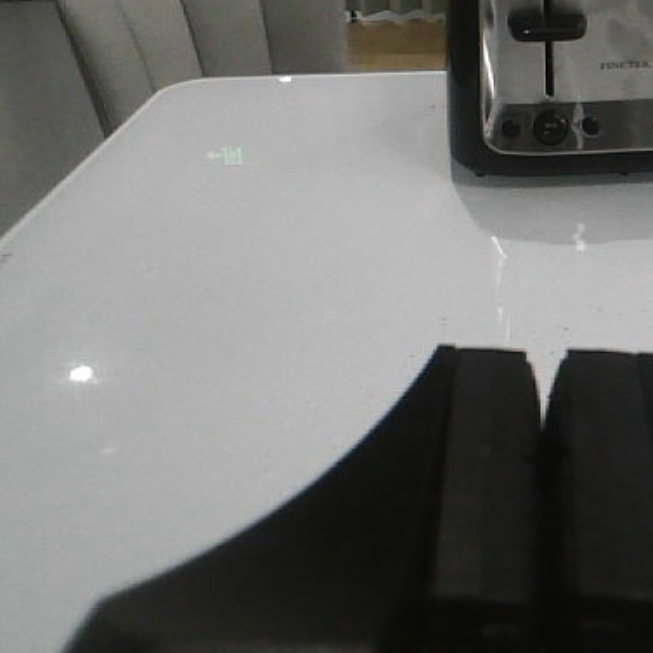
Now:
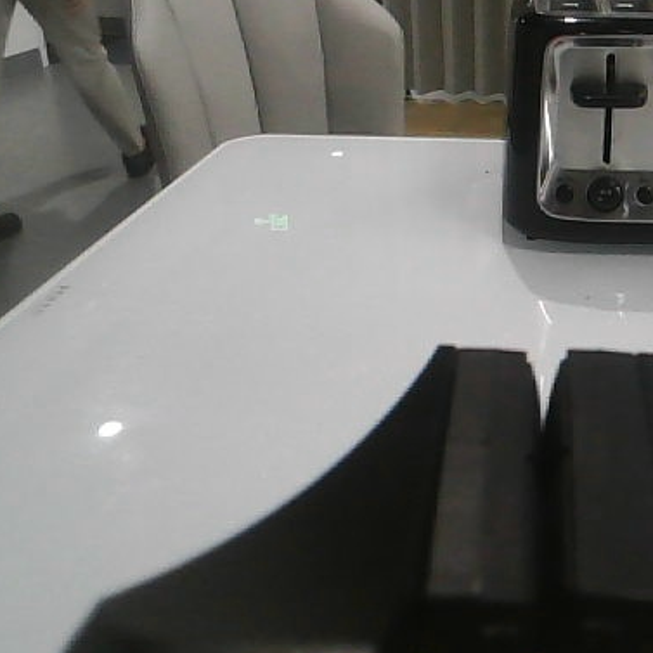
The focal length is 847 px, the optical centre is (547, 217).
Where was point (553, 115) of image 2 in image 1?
[492, 50]
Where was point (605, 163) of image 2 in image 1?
[549, 96]
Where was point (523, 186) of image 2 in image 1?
[468, 123]
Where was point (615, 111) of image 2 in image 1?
[555, 44]
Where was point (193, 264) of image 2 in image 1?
[139, 223]
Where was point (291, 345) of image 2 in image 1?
[246, 302]
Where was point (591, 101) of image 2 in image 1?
[530, 34]
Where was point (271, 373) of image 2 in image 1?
[228, 332]
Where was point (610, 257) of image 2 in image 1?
[560, 189]
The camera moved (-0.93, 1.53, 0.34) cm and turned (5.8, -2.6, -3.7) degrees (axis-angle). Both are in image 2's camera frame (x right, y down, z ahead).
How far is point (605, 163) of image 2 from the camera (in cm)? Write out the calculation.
Match in image 1: (549, 96)
Lens distortion: small
Corrected for the turn = (549, 96) rotated by (-5.8, 2.6, 3.7) degrees = (592, 184)
Shift in y = 184 - 163 = 21 px
Pixels from centre = 184 - 217 = -33 px
Depth = (focal length * move down - pixels from centre * move ahead) / shift = (847 * 1.53 - (-33) * 0.34) / 21 = (1295.91 - (-11.22)) / 21 = 1307.13 / 21 = 62.2 cm
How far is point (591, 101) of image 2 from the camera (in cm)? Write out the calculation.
Match in image 1: (530, 34)
Lens distortion: small
Corrected for the turn = (530, 34) rotated by (-5.8, 2.6, 3.7) degrees = (577, 123)
Shift in y = 123 - 101 = 22 px
Pixels from centre = 123 - 217 = -94 px
Depth = (focal length * move down - pixels from centre * move ahead) / shift = (847 * 1.53 - (-94) * 0.34) / 22 = (1295.91 - (-31.96)) / 22 = 1327.87 / 22 = 60.4 cm
